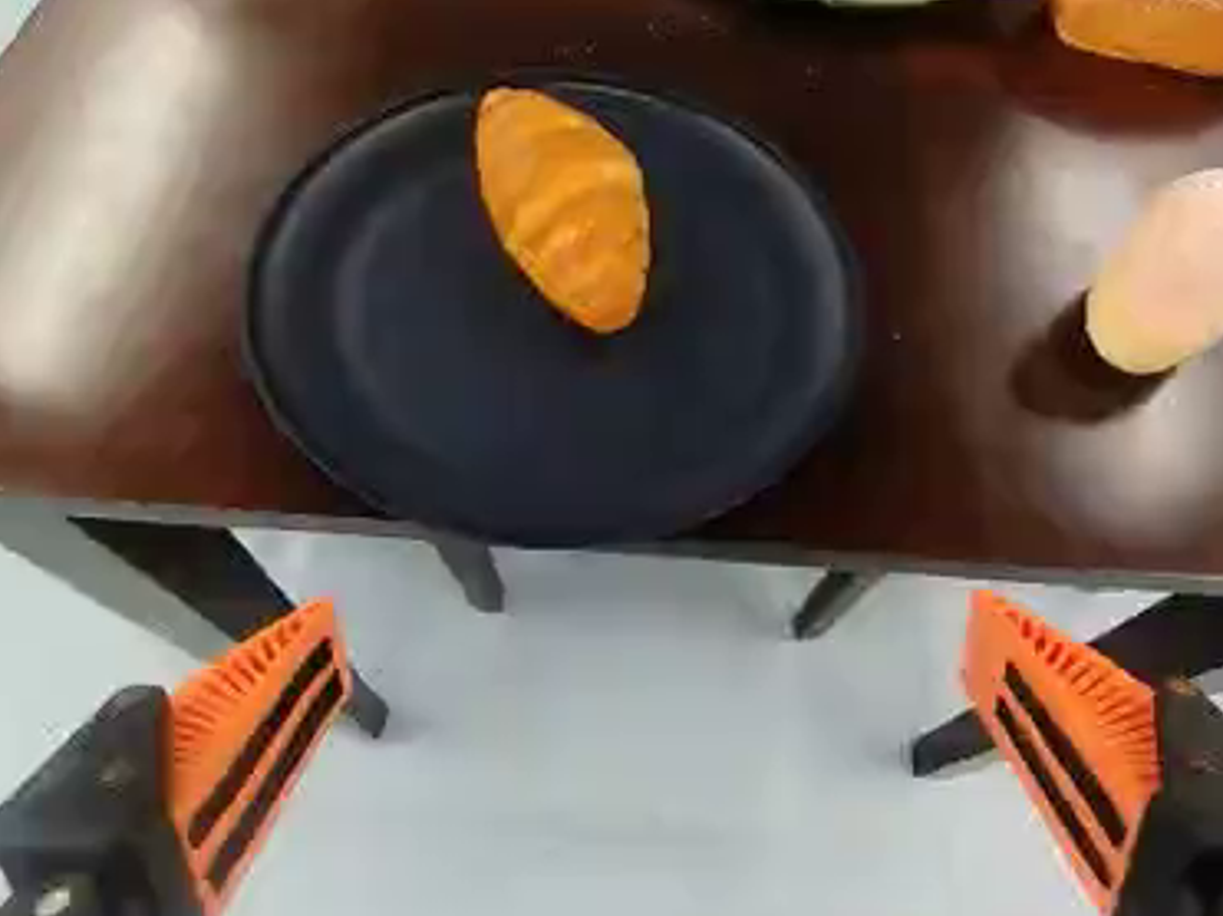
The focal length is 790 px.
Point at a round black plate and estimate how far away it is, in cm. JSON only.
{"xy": [413, 364], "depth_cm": 31.1}
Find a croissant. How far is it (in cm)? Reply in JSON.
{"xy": [562, 186], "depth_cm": 30.6}
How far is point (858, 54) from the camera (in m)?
0.443
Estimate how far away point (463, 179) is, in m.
0.359
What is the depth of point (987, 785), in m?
0.958
